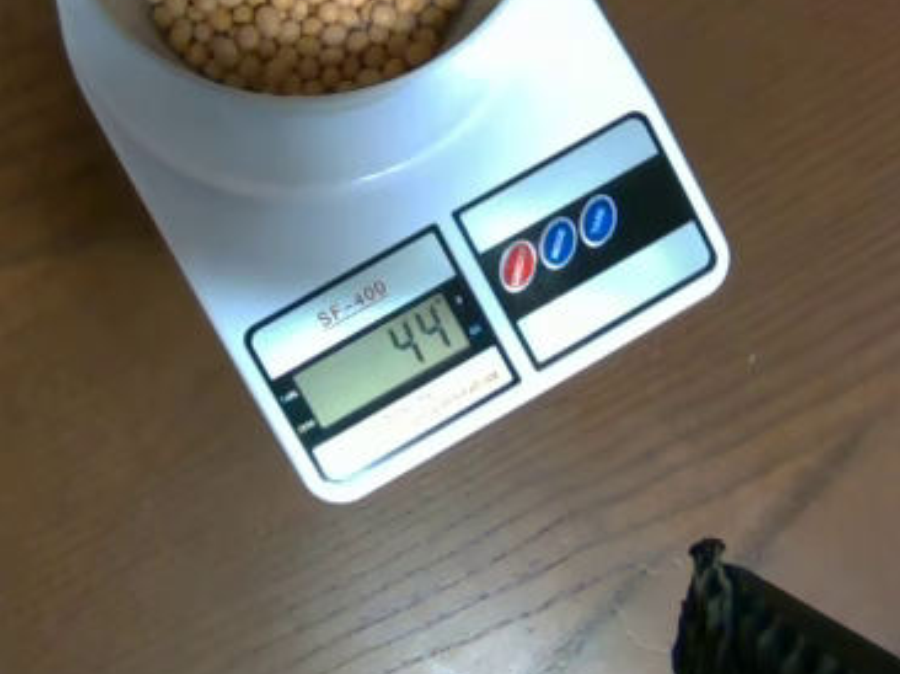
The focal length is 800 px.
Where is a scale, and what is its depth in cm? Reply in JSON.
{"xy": [438, 234], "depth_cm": 24.4}
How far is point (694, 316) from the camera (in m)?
0.264
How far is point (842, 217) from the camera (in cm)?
26.7
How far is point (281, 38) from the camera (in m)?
0.219
